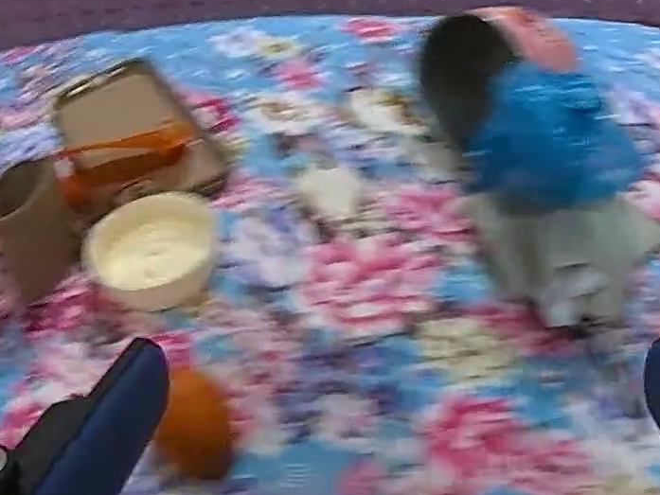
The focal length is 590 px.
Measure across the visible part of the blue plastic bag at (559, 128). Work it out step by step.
Actual size ~ 5.6 cm
Edges: (544, 210), (571, 72)
Apparent size = sqrt((571 - 544)**2 + (210 - 72)**2) = 141 px
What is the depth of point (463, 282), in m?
0.239
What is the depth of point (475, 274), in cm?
24.2
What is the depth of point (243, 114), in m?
0.335
